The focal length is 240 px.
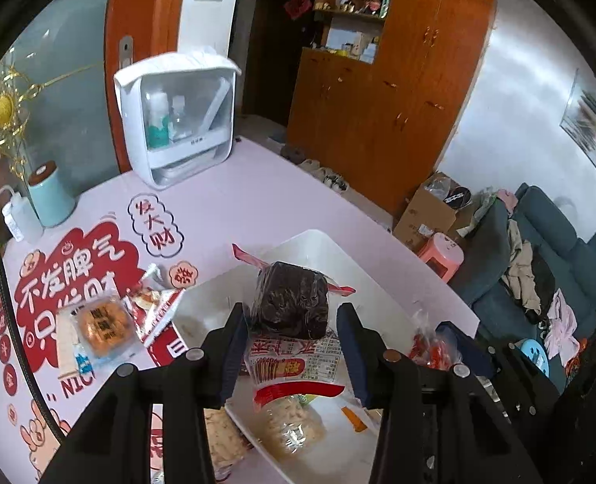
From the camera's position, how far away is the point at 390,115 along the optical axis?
1.510 m

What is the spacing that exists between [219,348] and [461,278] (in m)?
1.522

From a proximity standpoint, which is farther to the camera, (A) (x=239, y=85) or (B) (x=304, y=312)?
(A) (x=239, y=85)

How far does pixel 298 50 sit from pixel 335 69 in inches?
38.50

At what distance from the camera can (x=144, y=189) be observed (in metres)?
0.501

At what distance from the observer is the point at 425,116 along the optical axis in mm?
1338

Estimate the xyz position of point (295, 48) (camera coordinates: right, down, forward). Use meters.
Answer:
(-0.008, -2.214, 2.112)

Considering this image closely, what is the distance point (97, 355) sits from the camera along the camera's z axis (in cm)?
20.2

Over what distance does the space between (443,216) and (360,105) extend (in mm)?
1037

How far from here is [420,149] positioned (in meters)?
1.488

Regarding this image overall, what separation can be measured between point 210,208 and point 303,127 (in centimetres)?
190.2

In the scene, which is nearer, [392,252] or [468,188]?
[392,252]

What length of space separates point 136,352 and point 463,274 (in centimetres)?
155.7

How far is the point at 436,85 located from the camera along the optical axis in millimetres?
1156

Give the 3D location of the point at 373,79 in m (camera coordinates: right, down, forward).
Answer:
(0.571, -1.212, 1.444)

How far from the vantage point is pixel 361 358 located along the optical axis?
0.078 m

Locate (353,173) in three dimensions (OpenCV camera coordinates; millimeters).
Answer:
(478, -590, 1991)

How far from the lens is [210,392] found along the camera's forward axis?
0.061 metres

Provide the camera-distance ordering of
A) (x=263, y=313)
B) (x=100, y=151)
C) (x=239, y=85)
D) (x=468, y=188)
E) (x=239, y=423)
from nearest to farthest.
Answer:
(x=263, y=313)
(x=239, y=423)
(x=100, y=151)
(x=468, y=188)
(x=239, y=85)

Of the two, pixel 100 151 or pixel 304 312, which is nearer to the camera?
pixel 304 312

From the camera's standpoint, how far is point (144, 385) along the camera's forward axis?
0.196 ft

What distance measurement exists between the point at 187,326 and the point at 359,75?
194.8 centimetres

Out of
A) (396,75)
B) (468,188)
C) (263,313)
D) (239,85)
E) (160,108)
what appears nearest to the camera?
(263,313)
